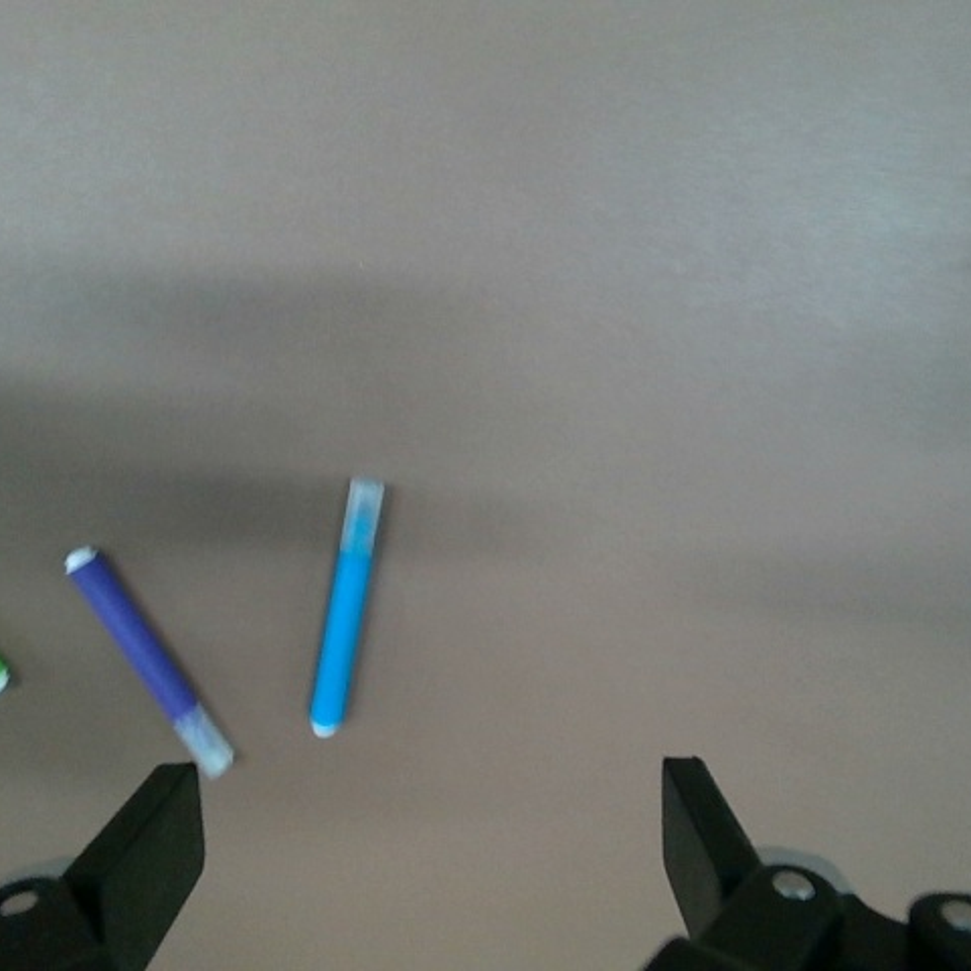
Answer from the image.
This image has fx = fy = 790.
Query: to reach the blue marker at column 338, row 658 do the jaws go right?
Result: No.
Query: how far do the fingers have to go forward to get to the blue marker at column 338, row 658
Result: The blue marker at column 338, row 658 is 8.3 inches ahead.
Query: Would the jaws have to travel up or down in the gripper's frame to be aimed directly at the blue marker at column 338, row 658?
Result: Go down.
